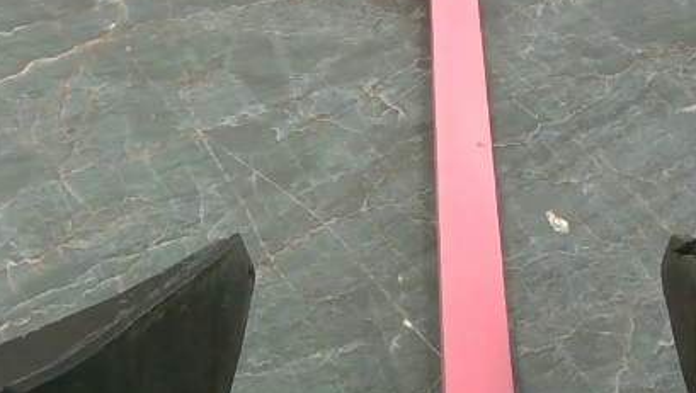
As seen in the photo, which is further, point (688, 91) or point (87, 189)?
point (688, 91)

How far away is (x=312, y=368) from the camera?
0.23 meters

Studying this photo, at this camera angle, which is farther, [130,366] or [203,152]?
[203,152]

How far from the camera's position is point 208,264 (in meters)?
0.13

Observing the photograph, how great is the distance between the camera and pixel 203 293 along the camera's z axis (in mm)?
127

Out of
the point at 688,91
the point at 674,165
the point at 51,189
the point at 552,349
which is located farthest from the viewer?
the point at 688,91

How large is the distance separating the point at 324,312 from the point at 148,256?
0.06 metres

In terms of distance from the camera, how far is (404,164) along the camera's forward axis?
277 millimetres

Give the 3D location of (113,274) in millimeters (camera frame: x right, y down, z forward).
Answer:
(-72, 24, 245)

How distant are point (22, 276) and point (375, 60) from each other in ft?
0.50

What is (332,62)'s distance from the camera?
0.30m

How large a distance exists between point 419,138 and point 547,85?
0.07m

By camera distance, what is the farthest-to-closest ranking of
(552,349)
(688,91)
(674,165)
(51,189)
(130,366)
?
(688,91) → (674,165) → (51,189) → (552,349) → (130,366)

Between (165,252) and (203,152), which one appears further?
(203,152)

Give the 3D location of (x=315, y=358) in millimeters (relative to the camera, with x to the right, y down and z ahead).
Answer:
(-9, 50, 232)

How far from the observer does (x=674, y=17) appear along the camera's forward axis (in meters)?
0.34

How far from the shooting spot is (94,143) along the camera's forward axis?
0.899 ft

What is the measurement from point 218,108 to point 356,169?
58 millimetres

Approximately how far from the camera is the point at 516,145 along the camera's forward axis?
0.939 feet

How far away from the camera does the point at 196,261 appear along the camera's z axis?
13.2 centimetres

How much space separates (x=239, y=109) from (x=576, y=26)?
160 mm

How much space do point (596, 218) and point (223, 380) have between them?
175 mm

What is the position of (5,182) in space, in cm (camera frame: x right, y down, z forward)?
(-11.1, -0.5, 26.2)
